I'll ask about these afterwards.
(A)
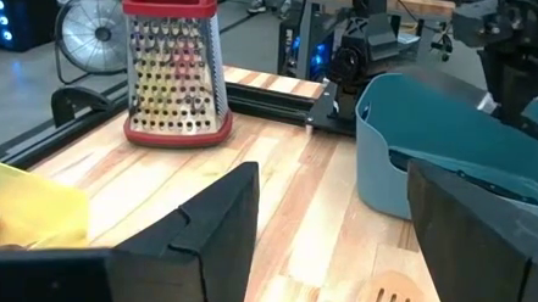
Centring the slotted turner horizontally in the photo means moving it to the left.
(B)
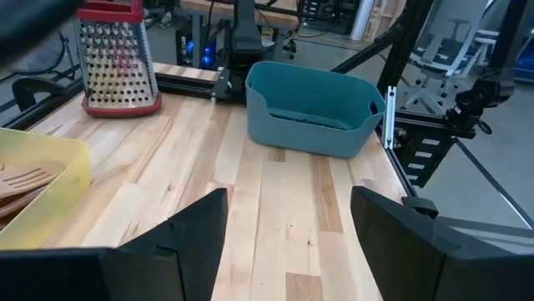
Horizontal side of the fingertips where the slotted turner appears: left
